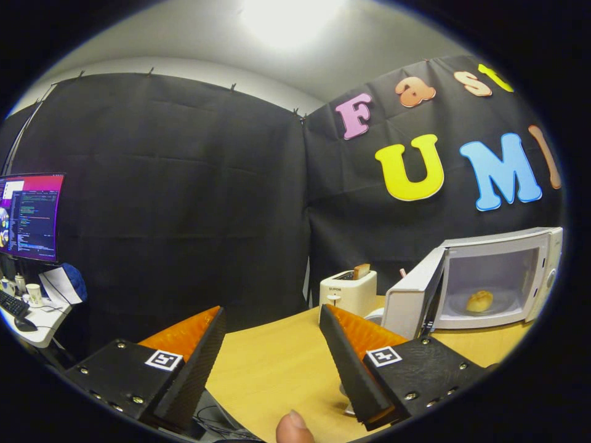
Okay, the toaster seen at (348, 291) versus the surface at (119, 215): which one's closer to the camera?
The toaster seen at (348, 291)
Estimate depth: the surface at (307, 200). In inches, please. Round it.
Roughly 44 inches
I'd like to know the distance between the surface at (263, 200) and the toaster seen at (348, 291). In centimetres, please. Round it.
Roughly 65 centimetres
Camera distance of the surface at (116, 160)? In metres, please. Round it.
Roughly 0.52 metres
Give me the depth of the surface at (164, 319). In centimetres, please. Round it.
Roughly 57 centimetres
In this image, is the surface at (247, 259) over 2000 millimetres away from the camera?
No
